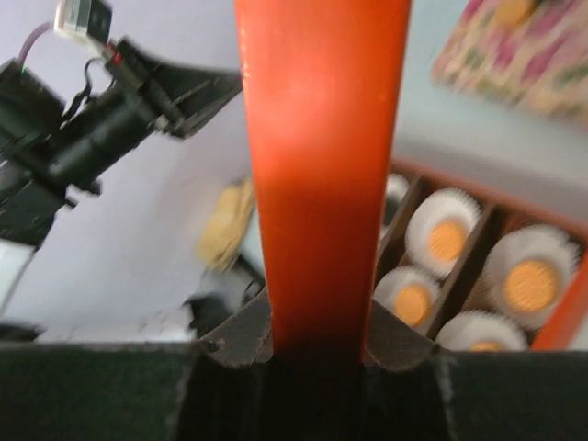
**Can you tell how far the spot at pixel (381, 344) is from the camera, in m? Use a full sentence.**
The estimated depth of the spot at pixel (381, 344) from the camera is 0.075 metres.

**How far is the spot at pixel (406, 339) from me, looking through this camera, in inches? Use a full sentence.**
The distance from the camera to the spot at pixel (406, 339) is 3.0 inches.

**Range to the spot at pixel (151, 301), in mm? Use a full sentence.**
The range from the camera to the spot at pixel (151, 301) is 923 millimetres.

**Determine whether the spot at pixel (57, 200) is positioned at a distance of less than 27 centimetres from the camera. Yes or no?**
No

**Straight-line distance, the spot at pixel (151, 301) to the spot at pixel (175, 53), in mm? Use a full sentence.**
The spot at pixel (151, 301) and the spot at pixel (175, 53) sit about 536 millimetres from each other.

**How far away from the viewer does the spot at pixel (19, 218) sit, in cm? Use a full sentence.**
The distance from the camera to the spot at pixel (19, 218) is 40.2 centimetres.

